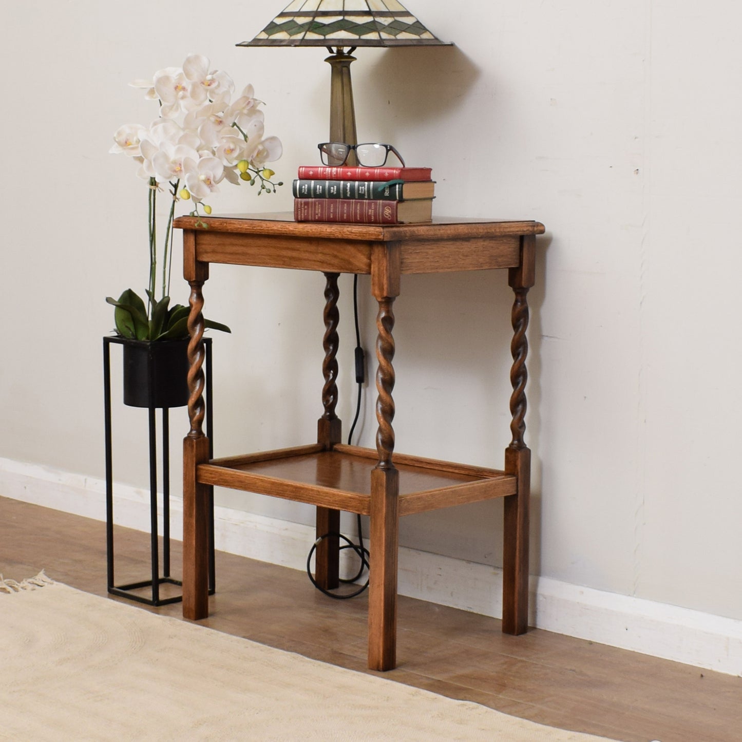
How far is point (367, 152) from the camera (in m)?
4.346
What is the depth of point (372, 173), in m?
4.273
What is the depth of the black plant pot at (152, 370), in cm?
462.2
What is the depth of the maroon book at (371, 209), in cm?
426.9
